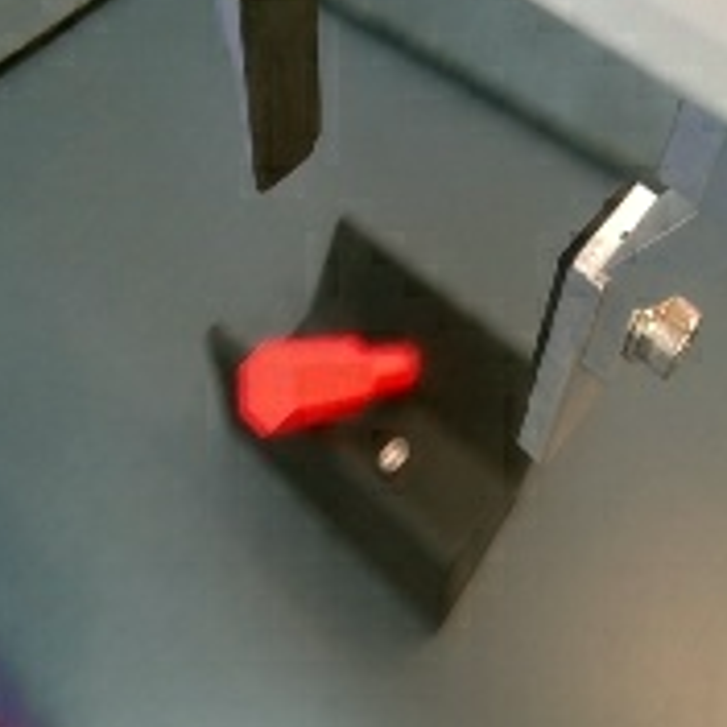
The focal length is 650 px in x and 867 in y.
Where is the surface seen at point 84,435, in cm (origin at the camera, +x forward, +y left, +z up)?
(29.6, 12.9, -2.5)

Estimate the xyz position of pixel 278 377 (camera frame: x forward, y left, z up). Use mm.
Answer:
(208, 27, -4)

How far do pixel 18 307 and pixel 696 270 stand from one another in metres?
0.330

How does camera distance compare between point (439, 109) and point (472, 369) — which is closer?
point (472, 369)

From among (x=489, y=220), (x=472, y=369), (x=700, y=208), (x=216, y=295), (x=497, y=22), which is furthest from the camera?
(x=497, y=22)

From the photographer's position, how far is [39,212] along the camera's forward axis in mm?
368

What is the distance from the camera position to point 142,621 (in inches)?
10.01

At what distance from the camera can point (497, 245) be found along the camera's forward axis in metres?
0.353

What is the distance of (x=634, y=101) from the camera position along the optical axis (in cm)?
36.9

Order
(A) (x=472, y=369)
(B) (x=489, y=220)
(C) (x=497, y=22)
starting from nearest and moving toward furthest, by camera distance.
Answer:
(A) (x=472, y=369), (B) (x=489, y=220), (C) (x=497, y=22)

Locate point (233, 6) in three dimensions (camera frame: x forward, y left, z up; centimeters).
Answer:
(14.5, 2.9, 5.9)

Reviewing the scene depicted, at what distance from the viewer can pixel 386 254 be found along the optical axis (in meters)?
0.299

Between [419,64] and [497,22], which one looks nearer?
[497,22]

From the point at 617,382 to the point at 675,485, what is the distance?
4.6cm

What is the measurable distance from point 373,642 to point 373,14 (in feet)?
1.063

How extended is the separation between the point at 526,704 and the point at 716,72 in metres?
0.212

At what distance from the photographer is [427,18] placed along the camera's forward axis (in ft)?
1.398

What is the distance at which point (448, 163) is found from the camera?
38.6 cm

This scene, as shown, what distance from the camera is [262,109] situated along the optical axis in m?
0.159

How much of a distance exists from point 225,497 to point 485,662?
0.121 m

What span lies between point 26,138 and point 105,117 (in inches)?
1.89

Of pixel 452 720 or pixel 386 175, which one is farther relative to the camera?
pixel 386 175

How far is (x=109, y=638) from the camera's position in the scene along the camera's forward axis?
25.1 centimetres
